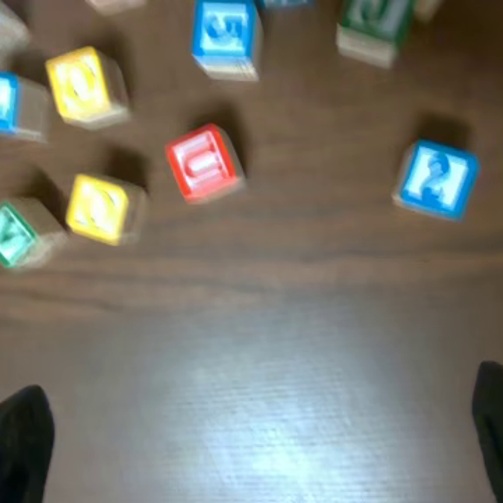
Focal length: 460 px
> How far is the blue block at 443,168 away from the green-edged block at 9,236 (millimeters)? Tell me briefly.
Looks like 236 millimetres.
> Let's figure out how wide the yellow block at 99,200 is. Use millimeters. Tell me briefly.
33 millimetres or so.
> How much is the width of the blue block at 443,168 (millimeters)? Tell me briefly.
31 millimetres wide.
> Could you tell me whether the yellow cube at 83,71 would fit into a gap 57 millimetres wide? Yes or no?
Yes.
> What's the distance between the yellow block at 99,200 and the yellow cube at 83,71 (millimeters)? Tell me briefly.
About 69 millimetres apart.
